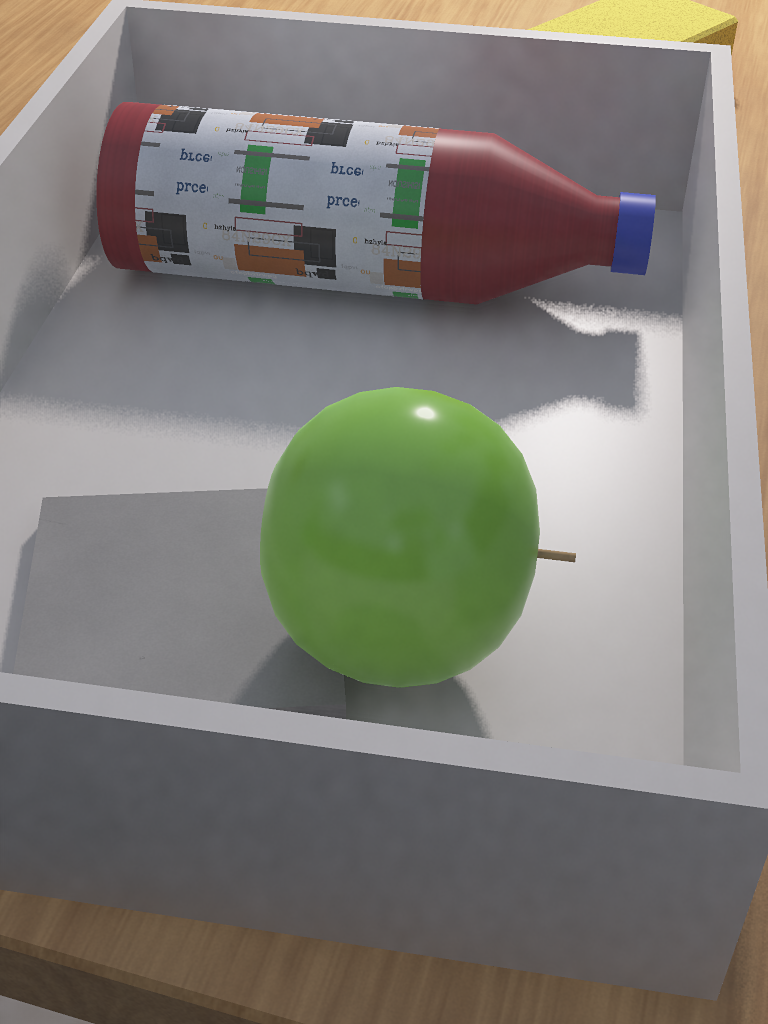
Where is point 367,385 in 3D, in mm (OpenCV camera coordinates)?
(-6, -46, 495)

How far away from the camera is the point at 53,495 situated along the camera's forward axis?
44.7 cm

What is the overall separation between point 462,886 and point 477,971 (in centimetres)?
3.2

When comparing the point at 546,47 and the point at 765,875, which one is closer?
the point at 765,875

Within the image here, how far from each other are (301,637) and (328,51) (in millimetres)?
316

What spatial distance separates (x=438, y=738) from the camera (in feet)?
0.927

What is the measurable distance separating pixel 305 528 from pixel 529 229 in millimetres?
207

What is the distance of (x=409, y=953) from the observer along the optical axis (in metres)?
0.328

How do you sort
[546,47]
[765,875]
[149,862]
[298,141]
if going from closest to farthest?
[149,862], [765,875], [298,141], [546,47]

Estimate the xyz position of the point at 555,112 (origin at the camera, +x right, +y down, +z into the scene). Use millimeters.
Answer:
(73, -169, 573)

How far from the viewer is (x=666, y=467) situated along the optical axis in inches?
18.19

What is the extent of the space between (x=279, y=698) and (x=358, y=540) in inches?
2.60

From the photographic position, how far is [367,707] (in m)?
0.381

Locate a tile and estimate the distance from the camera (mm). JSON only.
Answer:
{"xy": [165, 603], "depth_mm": 399}

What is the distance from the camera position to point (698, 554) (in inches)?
15.36

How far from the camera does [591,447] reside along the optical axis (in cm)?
47.0

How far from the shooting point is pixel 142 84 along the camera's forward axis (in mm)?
595

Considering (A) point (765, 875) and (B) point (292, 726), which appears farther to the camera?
(A) point (765, 875)
